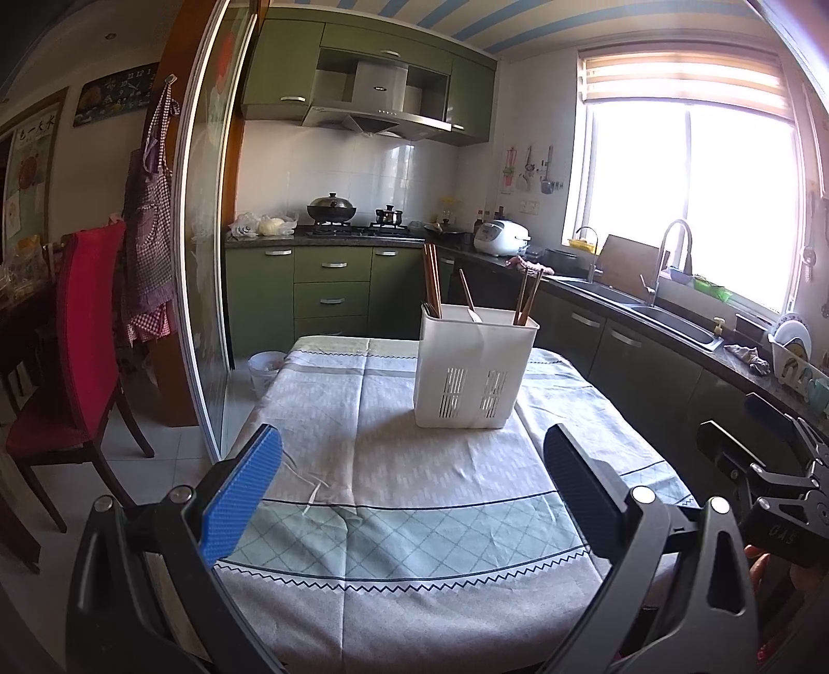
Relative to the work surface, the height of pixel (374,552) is 0.0 centimetres.
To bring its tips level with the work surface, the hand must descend 18.9 centimetres.
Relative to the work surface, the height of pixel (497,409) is 3.4 centimetres.
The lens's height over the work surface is 27.2 centimetres.
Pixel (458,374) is 8.8 centimetres above the work surface.
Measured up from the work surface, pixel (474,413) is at 2.8 centimetres.
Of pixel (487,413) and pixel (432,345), pixel (432,345) is higher.
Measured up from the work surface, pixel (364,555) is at 0.0 centimetres.
